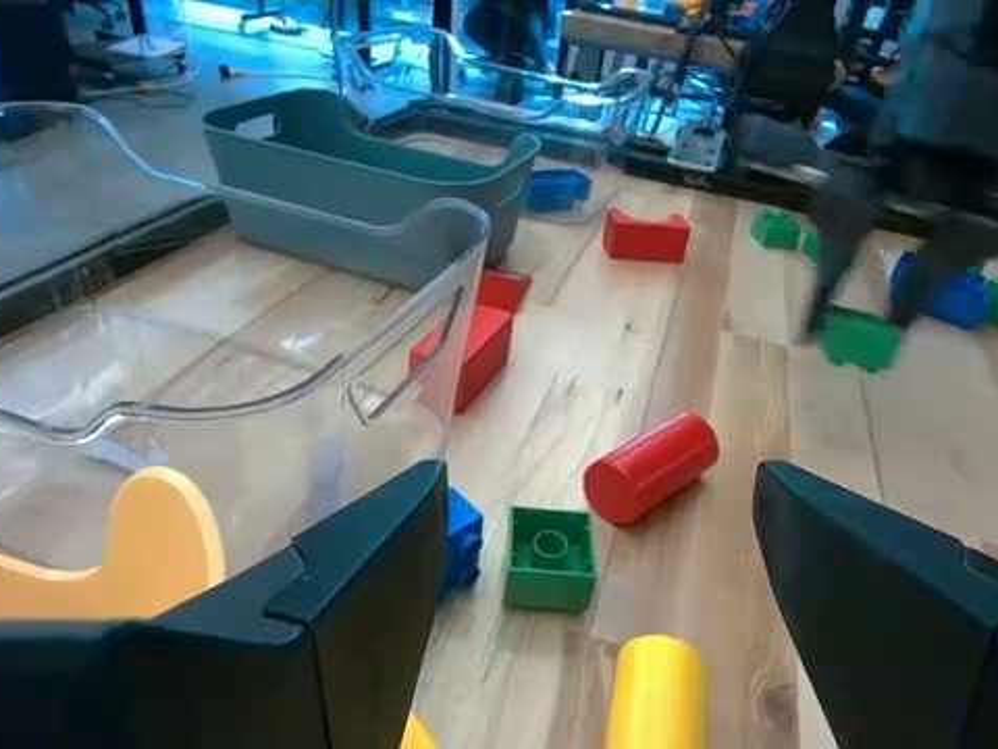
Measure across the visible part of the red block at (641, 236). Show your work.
Actual span ≈ 6.5 cm
Endpoints: (603, 232), (686, 241)
Span in pixels = sqrt((686 - 603)^2 + (241 - 232)^2) = 83 px
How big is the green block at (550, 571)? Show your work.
Actual span ≈ 3.5 cm
Endpoints: (548, 607), (556, 510)
Span in pixels = sqrt((556 - 548)^2 + (607 - 510)^2) = 97 px
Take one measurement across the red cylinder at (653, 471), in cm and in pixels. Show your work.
Actual span ≈ 2.9 cm
Endpoints: (632, 439), (670, 496)
Span in pixels = sqrt((670 - 632)^2 + (496 - 439)^2) = 69 px
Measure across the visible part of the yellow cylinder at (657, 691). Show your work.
Actual span ≈ 2.7 cm
Endpoints: (614, 691), (705, 691)
Span in pixels = 705 - 614 = 91 px
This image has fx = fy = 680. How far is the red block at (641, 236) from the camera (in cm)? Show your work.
Depth = focal length * actual span / span in pixels = 680 * 6.5 / 83 = 53.3 cm
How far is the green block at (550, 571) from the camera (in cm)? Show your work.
Depth = focal length * actual span / span in pixels = 680 * 3.5 / 97 = 24.5 cm
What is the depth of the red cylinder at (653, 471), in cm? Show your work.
Depth = focal length * actual span / span in pixels = 680 * 2.9 / 69 = 28.6 cm
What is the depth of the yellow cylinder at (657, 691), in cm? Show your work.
Depth = focal length * actual span / span in pixels = 680 * 2.7 / 91 = 20.2 cm
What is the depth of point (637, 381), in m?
0.379
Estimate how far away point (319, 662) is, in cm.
6.1
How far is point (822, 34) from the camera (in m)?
0.594
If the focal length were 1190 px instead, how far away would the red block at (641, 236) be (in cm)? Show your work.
Depth = focal length * actual span / span in pixels = 1190 * 6.5 / 83 = 93.2 cm
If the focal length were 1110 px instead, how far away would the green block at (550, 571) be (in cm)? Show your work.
Depth = focal length * actual span / span in pixels = 1110 * 3.5 / 97 = 40.1 cm
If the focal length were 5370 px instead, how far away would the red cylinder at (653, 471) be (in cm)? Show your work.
Depth = focal length * actual span / span in pixels = 5370 * 2.9 / 69 = 225.7 cm
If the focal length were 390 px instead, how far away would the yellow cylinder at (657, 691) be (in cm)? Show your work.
Depth = focal length * actual span / span in pixels = 390 * 2.7 / 91 = 11.6 cm
